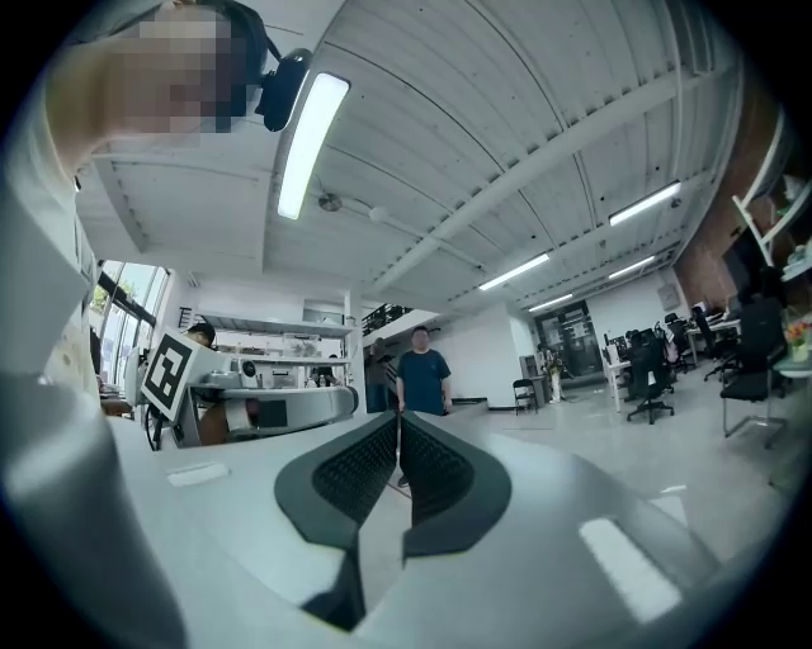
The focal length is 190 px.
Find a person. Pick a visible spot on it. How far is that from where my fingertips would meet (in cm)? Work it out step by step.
Where the fingertips would meet: pixel (391, 411), depth ≈ 10.7 cm
Person: pixel (421, 379), depth ≈ 207.0 cm
Ahead = object depth - fingertip depth = 207.0 - 10.7 = 196.3 cm
Right of the fingertips ≈ 21.4 cm
Down from the fingertips ≈ 59.6 cm
Total distance = √(ahead² + right² + down²) = √(196.3² + 21.4² + 59.6²) = 206.3 cm
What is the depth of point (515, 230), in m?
2.393
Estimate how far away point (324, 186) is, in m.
1.583
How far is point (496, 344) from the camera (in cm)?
474.0
